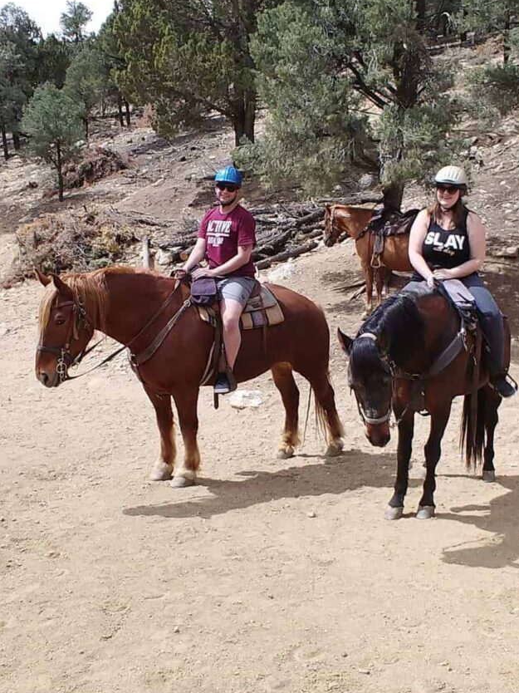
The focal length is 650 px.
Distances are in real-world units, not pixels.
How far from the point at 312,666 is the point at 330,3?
34.5 ft

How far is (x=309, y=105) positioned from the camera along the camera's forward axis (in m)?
10.6

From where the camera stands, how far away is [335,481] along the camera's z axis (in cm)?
611

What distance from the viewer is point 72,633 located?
3585 mm

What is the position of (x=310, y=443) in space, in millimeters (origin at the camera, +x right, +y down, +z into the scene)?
(582, 1091, 7373)

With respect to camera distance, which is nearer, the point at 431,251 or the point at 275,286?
the point at 431,251

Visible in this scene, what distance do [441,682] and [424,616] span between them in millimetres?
591

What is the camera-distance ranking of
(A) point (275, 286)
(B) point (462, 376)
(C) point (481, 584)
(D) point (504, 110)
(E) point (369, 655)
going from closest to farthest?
(E) point (369, 655), (C) point (481, 584), (B) point (462, 376), (A) point (275, 286), (D) point (504, 110)

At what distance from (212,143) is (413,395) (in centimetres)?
2286

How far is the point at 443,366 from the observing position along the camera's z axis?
4793 millimetres

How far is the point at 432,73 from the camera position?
35.3 feet

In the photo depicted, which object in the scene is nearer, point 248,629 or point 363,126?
point 248,629

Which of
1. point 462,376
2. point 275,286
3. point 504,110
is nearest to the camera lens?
point 462,376

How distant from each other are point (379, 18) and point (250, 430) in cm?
664

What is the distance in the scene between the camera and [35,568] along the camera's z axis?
447 centimetres

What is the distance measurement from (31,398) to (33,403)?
205mm

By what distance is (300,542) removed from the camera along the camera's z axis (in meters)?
4.73

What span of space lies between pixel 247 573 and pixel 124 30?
2158 cm

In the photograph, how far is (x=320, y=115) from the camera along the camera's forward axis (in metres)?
10.6

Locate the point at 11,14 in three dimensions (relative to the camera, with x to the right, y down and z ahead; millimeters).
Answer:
(-14086, -18825, 37269)

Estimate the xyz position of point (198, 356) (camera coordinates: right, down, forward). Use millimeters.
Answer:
(-549, 93, 5852)

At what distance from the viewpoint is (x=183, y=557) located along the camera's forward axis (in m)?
4.56

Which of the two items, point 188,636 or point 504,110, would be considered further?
point 504,110
